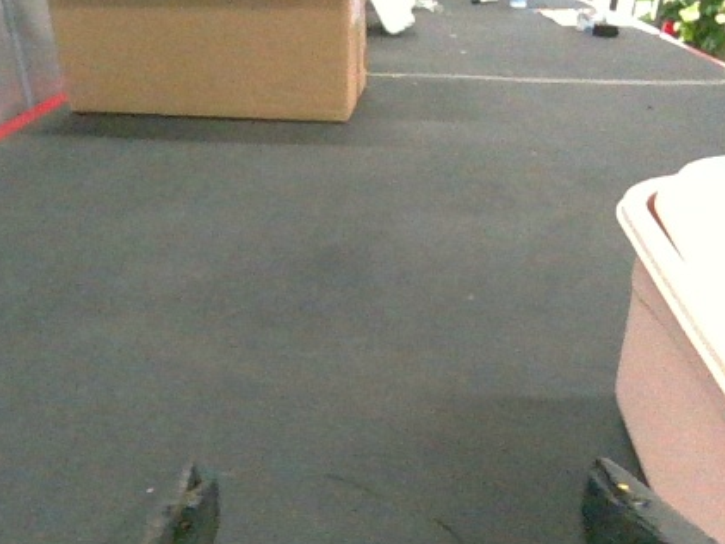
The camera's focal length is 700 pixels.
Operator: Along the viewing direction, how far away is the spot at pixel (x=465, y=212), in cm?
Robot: Approximately 78.5 centimetres
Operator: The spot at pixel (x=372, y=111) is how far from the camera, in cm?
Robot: Approximately 117.0 centimetres
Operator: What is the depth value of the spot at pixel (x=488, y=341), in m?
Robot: Approximately 0.543 metres
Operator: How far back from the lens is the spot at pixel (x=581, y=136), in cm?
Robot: Approximately 105.2 centimetres
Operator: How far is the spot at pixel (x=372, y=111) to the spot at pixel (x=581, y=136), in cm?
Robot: Approximately 33.3 centimetres
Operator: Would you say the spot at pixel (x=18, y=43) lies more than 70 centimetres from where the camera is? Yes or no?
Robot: Yes
